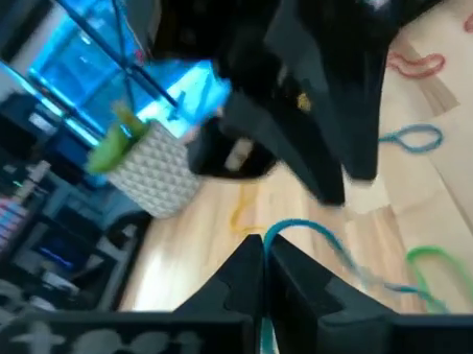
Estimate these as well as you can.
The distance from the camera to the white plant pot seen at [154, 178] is 54 centimeters.
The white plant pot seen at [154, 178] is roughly 13 centimeters across.
